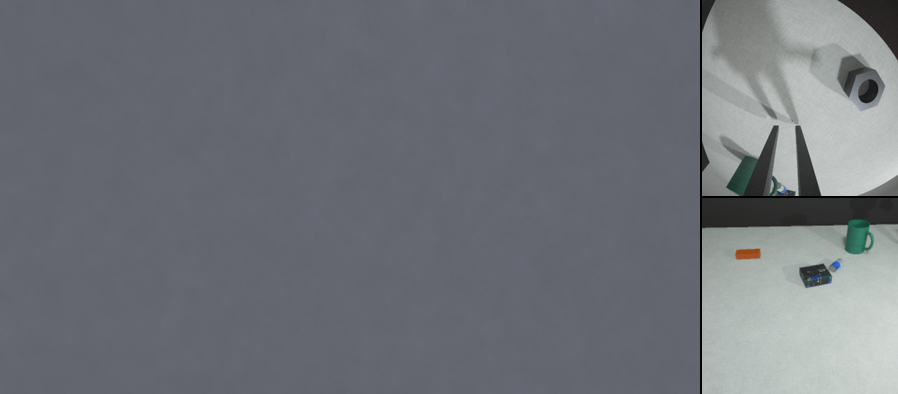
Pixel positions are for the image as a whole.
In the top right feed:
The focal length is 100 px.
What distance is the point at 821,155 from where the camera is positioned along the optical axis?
0.155m

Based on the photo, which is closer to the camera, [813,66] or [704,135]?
[813,66]

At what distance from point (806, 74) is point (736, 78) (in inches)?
3.54

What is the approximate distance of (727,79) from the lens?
0.117m

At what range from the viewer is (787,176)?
211 mm

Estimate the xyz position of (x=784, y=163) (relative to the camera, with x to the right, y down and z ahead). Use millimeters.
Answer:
(-30, 137, 180)

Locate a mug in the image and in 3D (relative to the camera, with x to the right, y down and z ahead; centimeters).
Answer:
[745, 176], at (-10.7, 16.0, 14.1)

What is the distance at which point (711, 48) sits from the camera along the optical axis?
99 millimetres

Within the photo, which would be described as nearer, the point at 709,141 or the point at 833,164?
the point at 833,164

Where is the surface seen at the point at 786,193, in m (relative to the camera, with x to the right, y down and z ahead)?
(-0.042, 0.354, 0.258)

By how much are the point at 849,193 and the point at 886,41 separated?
57.7 centimetres

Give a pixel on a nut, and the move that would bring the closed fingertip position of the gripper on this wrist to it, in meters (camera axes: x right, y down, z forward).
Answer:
[871,91], offset (0.096, -0.044, -0.033)

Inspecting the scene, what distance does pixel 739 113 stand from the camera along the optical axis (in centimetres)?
13.8

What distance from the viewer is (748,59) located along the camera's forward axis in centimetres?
10.3

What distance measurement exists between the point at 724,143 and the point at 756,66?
22.2 cm

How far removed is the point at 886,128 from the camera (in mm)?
121

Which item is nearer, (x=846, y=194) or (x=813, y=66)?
(x=813, y=66)

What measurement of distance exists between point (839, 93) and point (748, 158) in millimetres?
230

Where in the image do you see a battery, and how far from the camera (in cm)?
[781,188], 23.0 cm

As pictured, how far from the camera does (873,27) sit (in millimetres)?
158
